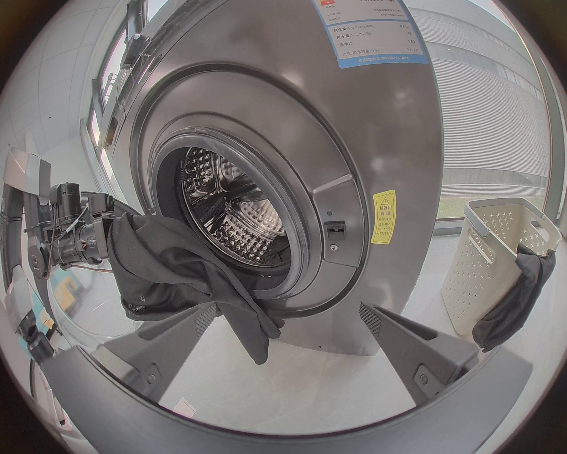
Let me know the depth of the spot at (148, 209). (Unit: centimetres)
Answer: Maybe 29.6 centimetres.
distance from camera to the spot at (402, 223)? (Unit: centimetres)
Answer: It's about 11.7 centimetres away.
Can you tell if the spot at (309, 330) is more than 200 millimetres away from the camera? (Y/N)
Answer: Y
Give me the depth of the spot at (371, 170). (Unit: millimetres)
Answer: About 106 millimetres from the camera.
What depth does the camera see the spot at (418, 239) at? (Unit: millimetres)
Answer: 118 millimetres.
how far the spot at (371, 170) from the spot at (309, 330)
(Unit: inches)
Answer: That's roughly 13.8 inches.
